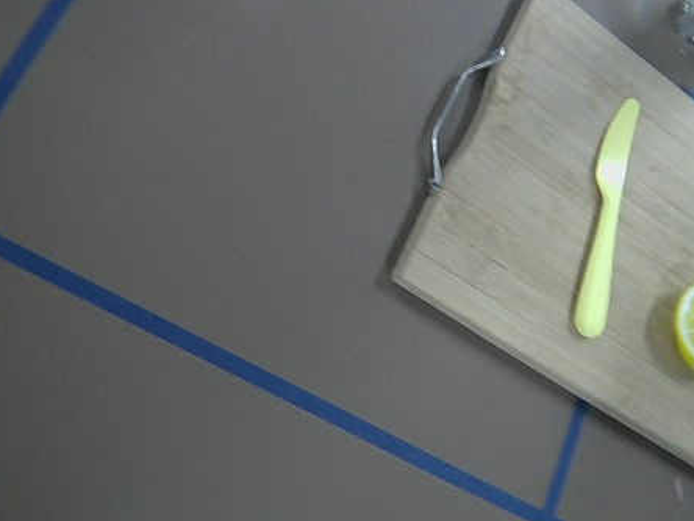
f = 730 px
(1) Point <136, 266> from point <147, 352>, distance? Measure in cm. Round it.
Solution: 5 cm.
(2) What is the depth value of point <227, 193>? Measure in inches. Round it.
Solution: 17 in.
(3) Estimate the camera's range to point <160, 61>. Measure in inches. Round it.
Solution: 16 in.
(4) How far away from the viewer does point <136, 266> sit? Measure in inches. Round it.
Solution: 16 in.
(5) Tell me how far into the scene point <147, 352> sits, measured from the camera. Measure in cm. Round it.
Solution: 40 cm.
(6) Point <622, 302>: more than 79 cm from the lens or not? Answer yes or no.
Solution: No.
